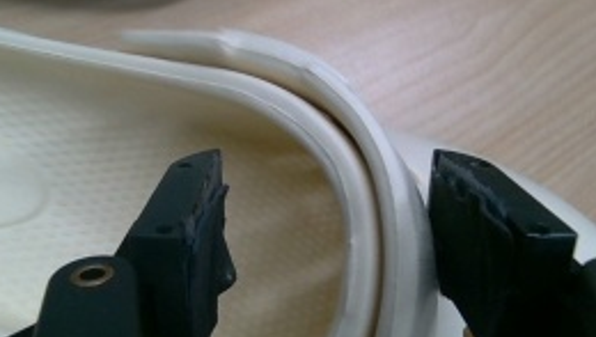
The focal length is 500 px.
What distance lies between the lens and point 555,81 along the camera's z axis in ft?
0.783

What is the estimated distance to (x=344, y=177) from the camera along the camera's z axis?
10.3 cm

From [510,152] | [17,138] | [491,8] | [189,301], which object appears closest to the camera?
[189,301]

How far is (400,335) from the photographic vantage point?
0.092 metres

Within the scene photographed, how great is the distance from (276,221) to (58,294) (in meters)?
0.108

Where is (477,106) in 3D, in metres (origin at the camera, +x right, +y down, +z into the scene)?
(0.079, -0.027, 0.223)

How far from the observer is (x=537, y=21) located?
24.7 centimetres

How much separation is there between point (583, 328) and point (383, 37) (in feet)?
0.561

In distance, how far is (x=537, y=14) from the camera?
0.248 m

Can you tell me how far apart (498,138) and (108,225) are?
164 millimetres

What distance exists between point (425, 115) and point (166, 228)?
0.159 metres

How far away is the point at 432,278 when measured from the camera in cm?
9.9

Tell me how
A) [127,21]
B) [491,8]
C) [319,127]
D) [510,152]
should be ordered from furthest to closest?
[491,8]
[510,152]
[127,21]
[319,127]

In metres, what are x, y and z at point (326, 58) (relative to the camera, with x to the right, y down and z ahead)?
(0.012, -0.046, 0.209)

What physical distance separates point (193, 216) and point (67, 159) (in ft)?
0.345

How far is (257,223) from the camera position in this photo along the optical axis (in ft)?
0.558

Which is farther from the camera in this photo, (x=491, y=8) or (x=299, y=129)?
(x=491, y=8)

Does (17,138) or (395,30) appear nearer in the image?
(17,138)

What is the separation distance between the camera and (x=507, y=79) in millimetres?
232

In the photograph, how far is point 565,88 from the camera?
0.784 ft

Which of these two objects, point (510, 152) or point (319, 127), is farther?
point (510, 152)

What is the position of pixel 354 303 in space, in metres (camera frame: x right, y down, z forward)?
(0.011, 0.026, 0.094)

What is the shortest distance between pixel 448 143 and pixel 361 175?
0.121m
